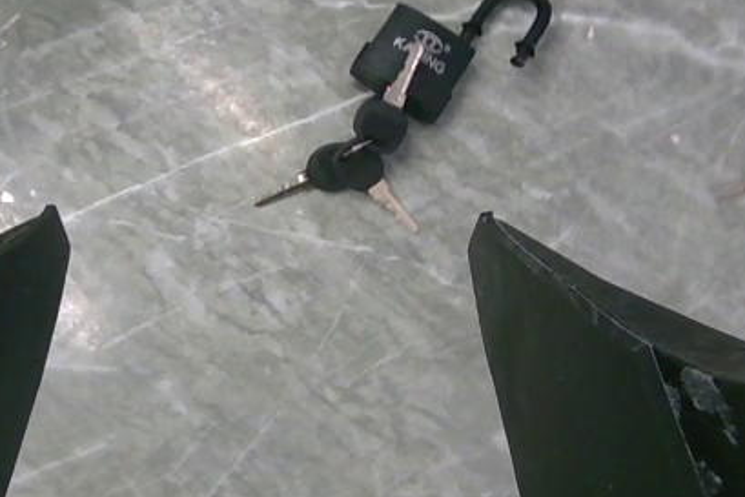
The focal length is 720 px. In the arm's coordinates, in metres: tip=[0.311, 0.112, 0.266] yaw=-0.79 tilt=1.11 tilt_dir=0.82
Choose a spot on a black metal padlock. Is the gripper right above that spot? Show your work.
Black metal padlock: pixel (449, 51)
Where the gripper would land: (319, 288)
Gap right in the picture ≈ 0.074 m
Gap up in the picture ≈ 0.128 m
Picture right, in the arm's axes = (cos(yaw), sin(yaw)) = (cos(-0.79), sin(-0.79)) = (0.704, -0.710)
Picture up, in the arm's axes = (-sin(yaw), cos(yaw)) = (0.710, 0.704)
Move = gap right × picture right + gap up × picture up = 0.074 × (0.704, -0.710) + 0.128 × (0.710, 0.704) = (0.143, 0.038) m
New position = tip + move = (0.311, 0.112) + (0.143, 0.038) = (0.454, 0.150) m
Length of the move = √(0.143² + 0.038²) = 0.148 m
Lined up (within 0.02 m)? 0.148 ≥ 0.02, so no
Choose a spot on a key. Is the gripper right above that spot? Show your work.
Key: pixel (363, 170)
Where the gripper would land: (319, 288)
Gap right in the picture ≈ 0.025 m
Gap up in the picture ≈ 0.064 m
Picture right, in the arm's axes = (cos(yaw), sin(yaw)) = (cos(-0.79), sin(-0.79)) = (0.704, -0.710)
Picture up, in the arm's axes = (-sin(yaw), cos(yaw)) = (0.710, 0.704)
Move = gap right × picture right + gap up × picture up = 0.025 × (0.704, -0.710) + 0.064 × (0.710, 0.704) = (0.063, 0.027) m
New position = tip + move = (0.311, 0.112) + (0.063, 0.027) = (0.374, 0.139) m
Length of the move = √(0.063² + 0.027²) = 0.069 m
Lined up (within 0.02 m)? 0.069 ≥ 0.02, so no
